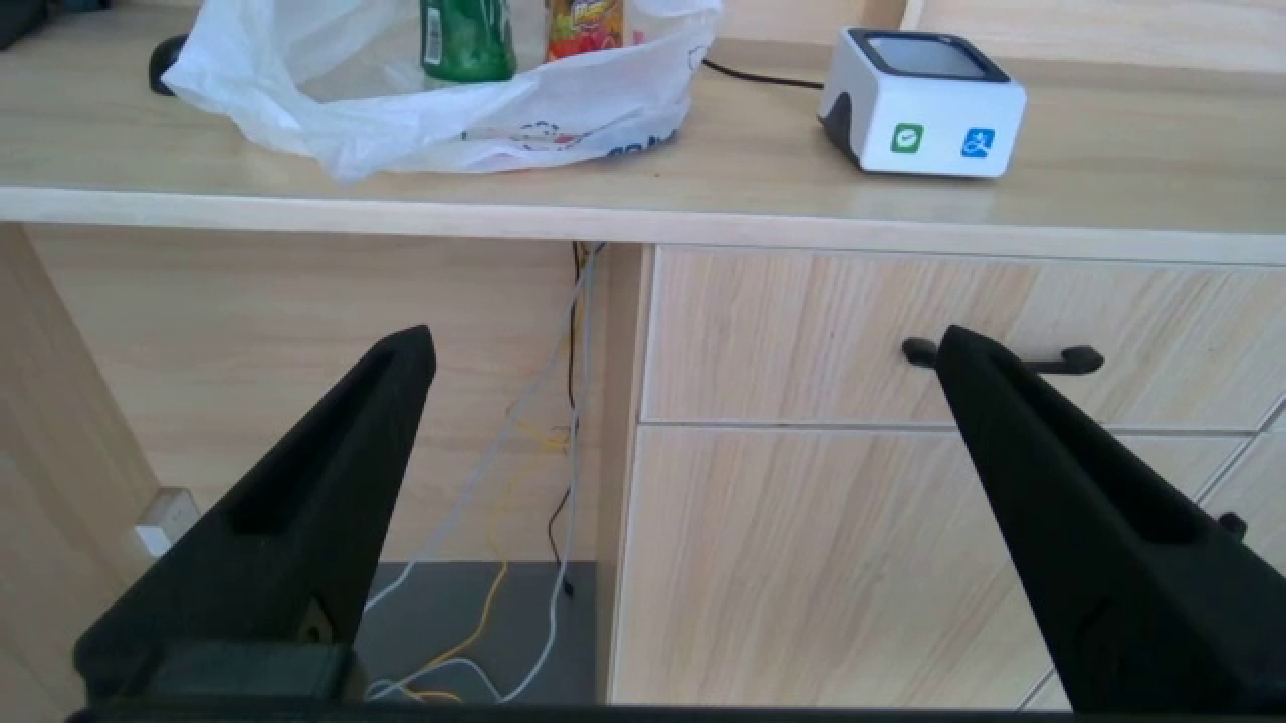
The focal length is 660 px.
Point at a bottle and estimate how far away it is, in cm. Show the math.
Position in the image: (467, 33)
Edge pixels: (422, 41), (511, 41)
Apparent size = 511 - 422 = 89 px
Real size ≈ 6.1 cm
Distance from the camera = focal length × real size / apparent size = 660 × 6.1 / 89 = 45.2 cm
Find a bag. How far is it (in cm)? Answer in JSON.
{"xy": [252, 59], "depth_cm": 30.3}
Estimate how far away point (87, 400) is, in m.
0.928
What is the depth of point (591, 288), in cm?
86.8
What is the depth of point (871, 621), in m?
0.627
